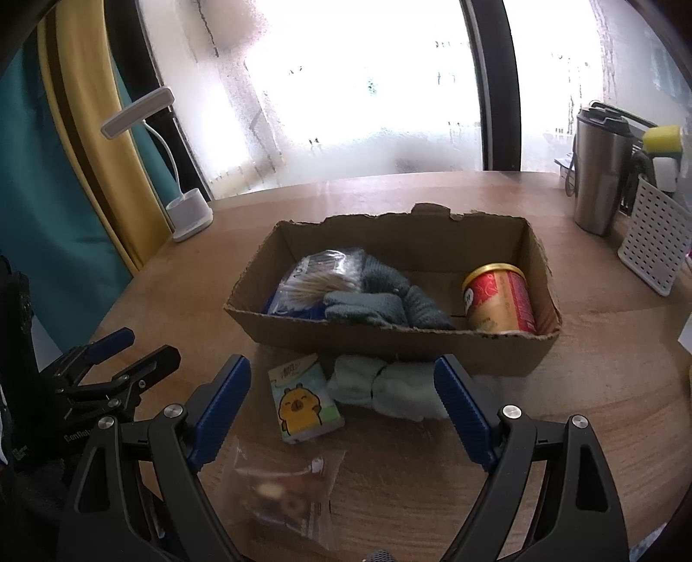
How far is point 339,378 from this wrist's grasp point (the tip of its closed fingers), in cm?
5.9

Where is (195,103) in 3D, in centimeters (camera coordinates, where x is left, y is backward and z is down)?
(38.6, -50.5, -47.4)

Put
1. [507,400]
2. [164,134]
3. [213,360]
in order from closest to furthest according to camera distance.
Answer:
[507,400], [213,360], [164,134]

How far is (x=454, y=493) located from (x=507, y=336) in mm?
112

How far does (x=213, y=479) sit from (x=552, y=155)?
0.728m

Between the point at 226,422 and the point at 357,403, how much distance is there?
11.4 centimetres

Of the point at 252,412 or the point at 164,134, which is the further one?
the point at 164,134

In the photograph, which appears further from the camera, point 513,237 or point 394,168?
point 394,168

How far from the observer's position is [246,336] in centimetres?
27.5

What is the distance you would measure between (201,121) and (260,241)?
455 mm

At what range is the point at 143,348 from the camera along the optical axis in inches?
11.73

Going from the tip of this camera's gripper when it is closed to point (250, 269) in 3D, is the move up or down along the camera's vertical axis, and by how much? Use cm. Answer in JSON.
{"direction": "up", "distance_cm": 5.0}

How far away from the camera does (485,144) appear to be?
1.449 ft

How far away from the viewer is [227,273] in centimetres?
37.4

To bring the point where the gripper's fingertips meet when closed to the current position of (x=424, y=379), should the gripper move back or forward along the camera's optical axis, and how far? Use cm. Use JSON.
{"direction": "forward", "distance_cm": 2.8}

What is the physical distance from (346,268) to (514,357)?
0.509ft

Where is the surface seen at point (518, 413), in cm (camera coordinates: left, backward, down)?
(-5.8, -6.5, 4.2)

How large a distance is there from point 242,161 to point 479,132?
0.575 m

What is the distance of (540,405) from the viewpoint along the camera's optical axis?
146 mm

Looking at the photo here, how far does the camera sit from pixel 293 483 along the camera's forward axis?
0.157 meters

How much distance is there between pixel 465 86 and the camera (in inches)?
14.86

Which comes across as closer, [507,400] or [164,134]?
[507,400]

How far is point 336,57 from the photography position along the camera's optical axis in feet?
1.270

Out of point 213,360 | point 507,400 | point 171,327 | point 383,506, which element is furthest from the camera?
point 171,327

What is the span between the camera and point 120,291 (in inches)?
16.87

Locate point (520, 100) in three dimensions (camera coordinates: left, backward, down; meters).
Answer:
(-0.332, -0.321, -0.341)

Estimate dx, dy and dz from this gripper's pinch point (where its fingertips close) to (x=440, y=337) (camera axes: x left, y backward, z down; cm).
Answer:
(-5.9, -2.2, -0.4)
